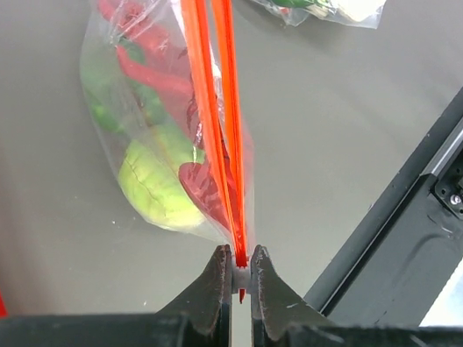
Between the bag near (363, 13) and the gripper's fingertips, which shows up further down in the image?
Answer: In the image, the gripper's fingertips appear further down.
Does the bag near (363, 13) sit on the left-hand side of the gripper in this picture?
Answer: no
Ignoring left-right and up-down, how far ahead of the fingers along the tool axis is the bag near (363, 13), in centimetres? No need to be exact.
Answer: 32 cm or so.
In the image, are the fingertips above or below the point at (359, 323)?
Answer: The fingertips appear above the point at (359, 323) in the image.
